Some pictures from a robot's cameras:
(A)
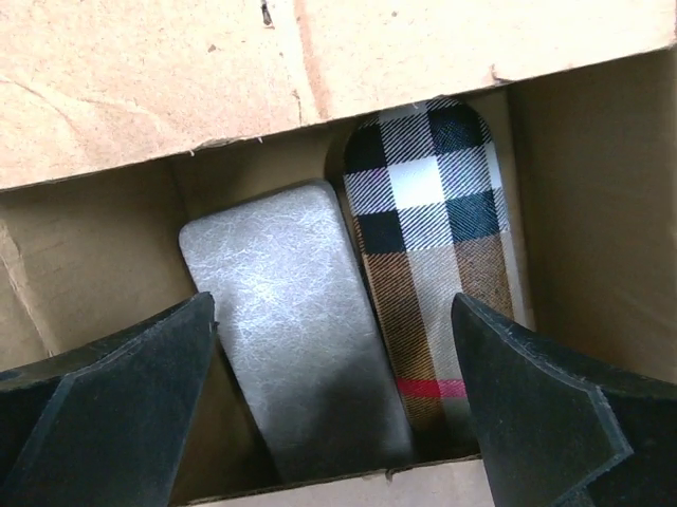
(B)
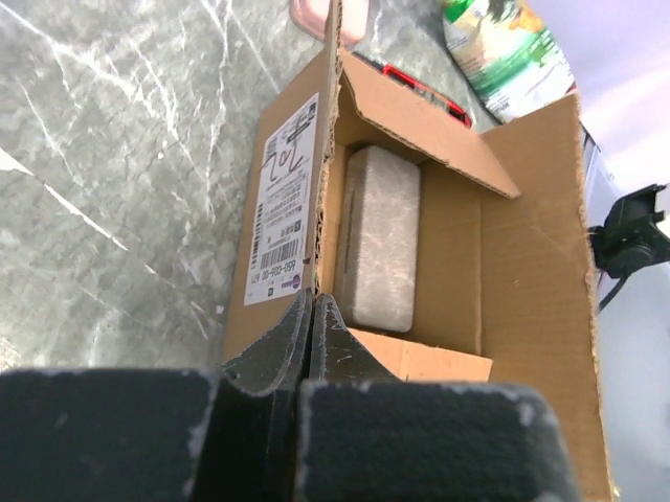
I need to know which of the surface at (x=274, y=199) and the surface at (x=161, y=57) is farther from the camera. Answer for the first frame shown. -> the surface at (x=274, y=199)
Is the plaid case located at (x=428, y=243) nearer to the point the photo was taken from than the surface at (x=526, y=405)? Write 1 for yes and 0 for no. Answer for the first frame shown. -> 0
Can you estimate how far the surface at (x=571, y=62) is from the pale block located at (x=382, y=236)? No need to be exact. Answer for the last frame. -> 54cm
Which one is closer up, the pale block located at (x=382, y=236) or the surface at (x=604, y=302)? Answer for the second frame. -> the pale block located at (x=382, y=236)
